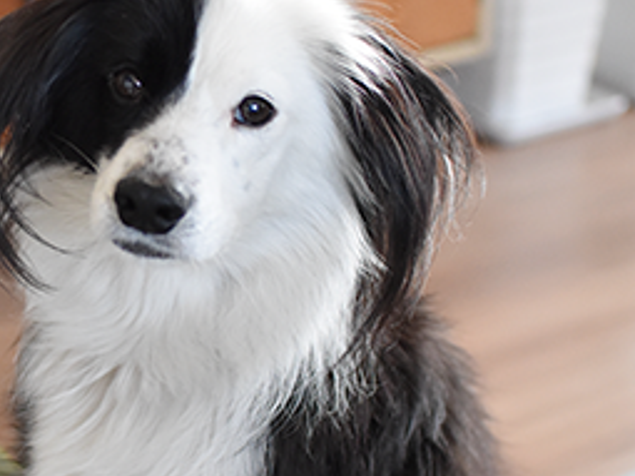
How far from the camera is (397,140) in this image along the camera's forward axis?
114cm

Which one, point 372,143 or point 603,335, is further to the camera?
point 603,335

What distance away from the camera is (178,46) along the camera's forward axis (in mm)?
1124

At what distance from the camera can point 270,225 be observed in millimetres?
1174

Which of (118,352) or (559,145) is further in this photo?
(559,145)

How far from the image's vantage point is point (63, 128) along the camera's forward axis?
46.3 inches

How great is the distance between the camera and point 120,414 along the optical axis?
1205 millimetres

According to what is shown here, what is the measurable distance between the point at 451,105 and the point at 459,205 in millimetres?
71

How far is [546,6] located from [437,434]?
5.39 ft

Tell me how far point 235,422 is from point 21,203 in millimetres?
218

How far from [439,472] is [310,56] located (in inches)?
12.7

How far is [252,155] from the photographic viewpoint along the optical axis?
3.74 ft

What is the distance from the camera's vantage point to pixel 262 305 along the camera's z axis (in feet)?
3.91

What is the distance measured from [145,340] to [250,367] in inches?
3.1

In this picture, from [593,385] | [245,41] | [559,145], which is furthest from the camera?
[559,145]

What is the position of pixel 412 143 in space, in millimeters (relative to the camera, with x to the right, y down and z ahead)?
(62, -62, 1135)

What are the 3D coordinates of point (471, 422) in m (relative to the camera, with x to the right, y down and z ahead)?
(0.11, 0.14, 1.28)

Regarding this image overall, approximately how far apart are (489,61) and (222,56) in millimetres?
1743

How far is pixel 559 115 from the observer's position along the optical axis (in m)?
2.89

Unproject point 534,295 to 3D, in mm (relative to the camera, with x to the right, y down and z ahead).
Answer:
(296, 79, 2381)

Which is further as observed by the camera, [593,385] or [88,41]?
[593,385]

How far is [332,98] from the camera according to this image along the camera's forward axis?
1154 millimetres

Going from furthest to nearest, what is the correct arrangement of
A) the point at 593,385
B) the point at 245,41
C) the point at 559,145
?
the point at 559,145, the point at 593,385, the point at 245,41
